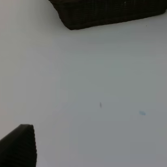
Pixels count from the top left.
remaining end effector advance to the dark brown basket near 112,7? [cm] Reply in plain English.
The gripper's remaining advance to be level with the dark brown basket near 112,7 is 40.1 cm.
